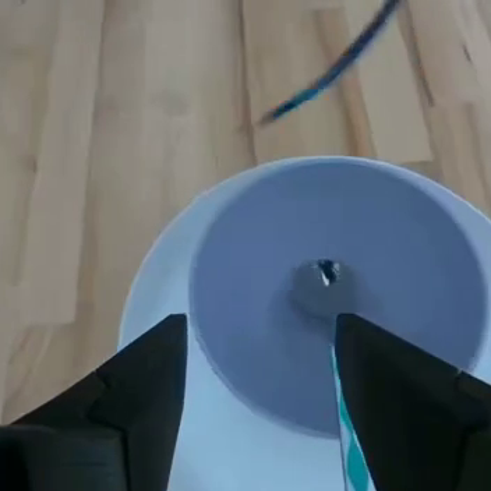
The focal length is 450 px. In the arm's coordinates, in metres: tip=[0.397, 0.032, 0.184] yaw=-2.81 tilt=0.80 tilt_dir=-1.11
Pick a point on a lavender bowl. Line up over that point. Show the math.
Lavender bowl: at (335, 208)
Where the gripper would land: (281, 399)
Gap right in the image ≈ 0.037 m
Gap up in the image ≈ 0.114 m
Image right, in the arm's axes = (cos(yaw), sin(yaw)) = (cos(-2.81), sin(-2.81)) = (-0.946, -0.326)
Image up, in the arm's axes = (-sin(yaw), cos(yaw)) = (0.326, -0.946)
Move = gap right * image right + gap up * image up = 0.037 * (-0.946, -0.326) + 0.114 * (0.326, -0.946) = (0.002, -0.120) m
Goal = tip + move = (0.397, 0.032) + (0.002, -0.120) = (0.399, -0.088) m
Length of the move = sqrt(0.002^2 + (-0.120)^2) = 0.120 m
Lined up already (within 0.02 m)? 0.120 >= 0.02, so no
